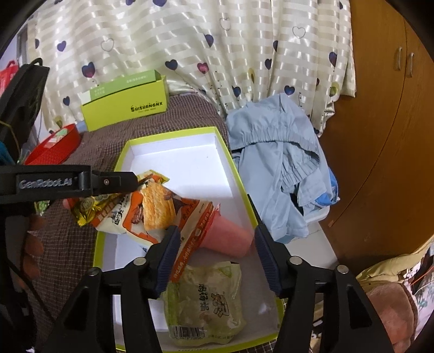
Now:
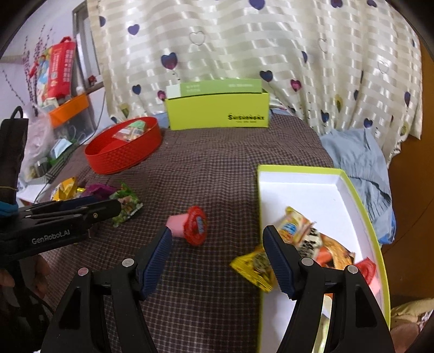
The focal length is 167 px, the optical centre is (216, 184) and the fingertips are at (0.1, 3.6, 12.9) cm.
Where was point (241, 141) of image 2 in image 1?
[134, 127]
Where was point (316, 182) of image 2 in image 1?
[193, 145]
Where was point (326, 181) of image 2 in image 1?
[203, 142]
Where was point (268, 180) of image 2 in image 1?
[141, 153]
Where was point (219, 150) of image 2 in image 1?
[113, 139]
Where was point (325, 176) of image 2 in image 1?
[199, 136]
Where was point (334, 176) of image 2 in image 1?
[209, 134]
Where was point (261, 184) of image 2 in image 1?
[132, 157]
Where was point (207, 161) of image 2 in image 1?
[102, 150]
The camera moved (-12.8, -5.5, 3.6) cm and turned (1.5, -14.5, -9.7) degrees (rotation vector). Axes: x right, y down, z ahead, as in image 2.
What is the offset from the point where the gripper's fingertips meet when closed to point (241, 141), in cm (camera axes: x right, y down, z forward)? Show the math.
In image 1: (134, 127)
Lens distortion: too large to triangulate
Estimated depth ≈ 33.8 cm
Right of the camera ≈ 5.2 cm
Down from the camera ≈ -9.0 cm
Offset = (right, down, depth) - fingertips = (5.2, -9.0, 33.8) - (0.1, 3.6, 12.9) = (5.1, -12.6, 20.9) cm
Between the fingers? no
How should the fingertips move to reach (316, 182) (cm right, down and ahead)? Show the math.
In image 1: (193, 145)
Lens distortion: too large to triangulate
Estimated depth ≈ 23.6 cm
Right of the camera ≈ 16.3 cm
Down from the camera ≈ -0.3 cm
Offset = (right, down, depth) - fingertips = (16.3, -0.3, 23.6) - (0.1, 3.6, 12.9) = (16.2, -3.9, 10.7) cm
Between the fingers? no
